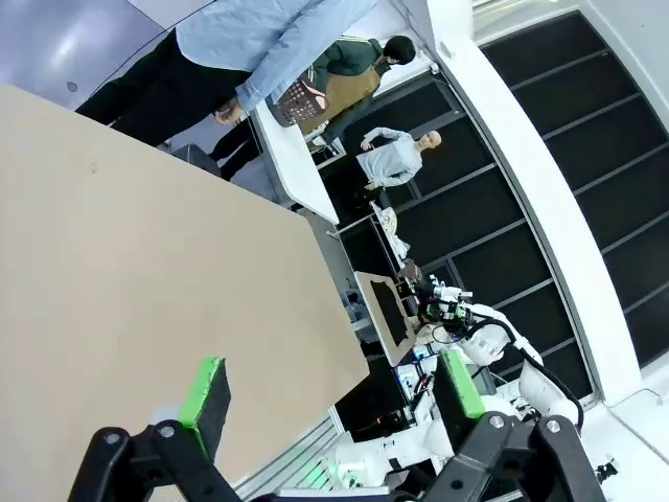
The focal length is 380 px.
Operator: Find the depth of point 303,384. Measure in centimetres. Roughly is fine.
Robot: 80 cm
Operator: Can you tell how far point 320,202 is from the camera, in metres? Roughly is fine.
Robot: 1.73 m
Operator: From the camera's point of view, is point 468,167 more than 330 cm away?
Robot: Yes
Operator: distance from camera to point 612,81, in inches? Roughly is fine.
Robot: 153 in
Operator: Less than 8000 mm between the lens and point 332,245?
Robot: Yes
